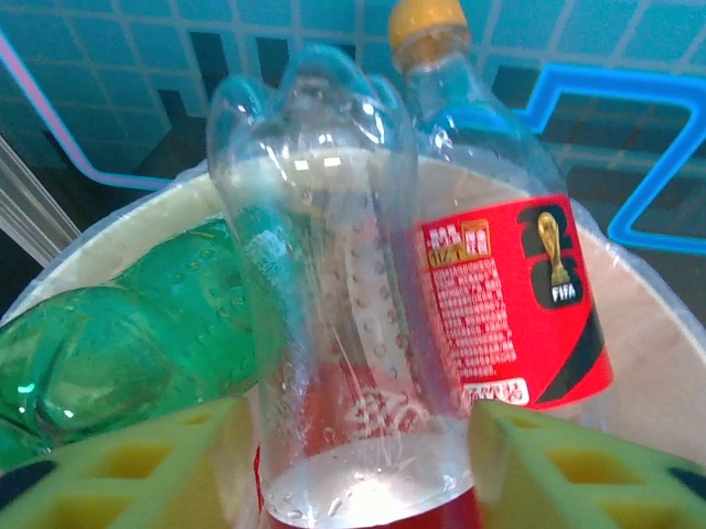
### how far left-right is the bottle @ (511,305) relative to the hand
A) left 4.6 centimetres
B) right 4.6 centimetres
B)

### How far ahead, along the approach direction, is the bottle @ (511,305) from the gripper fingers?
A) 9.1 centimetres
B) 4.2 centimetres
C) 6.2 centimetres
B)

